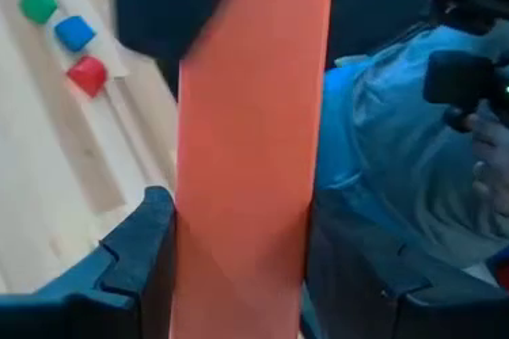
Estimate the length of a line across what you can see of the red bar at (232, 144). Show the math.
True size ≈ 3.0 cm
Edges: (178, 139), (317, 152)
Size in the image = sqrt((317 - 178)^2 + (152 - 139)^2) = 140 px
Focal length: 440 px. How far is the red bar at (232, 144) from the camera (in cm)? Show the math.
Depth = focal length * true size / size in the image = 440 * 3.0 / 140 = 9.4 cm
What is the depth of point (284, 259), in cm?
9.7
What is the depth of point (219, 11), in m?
0.087
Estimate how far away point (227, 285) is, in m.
0.098
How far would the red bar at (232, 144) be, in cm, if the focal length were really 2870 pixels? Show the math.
Depth = focal length * true size / size in the image = 2870 * 3.0 / 140 = 61.5 cm
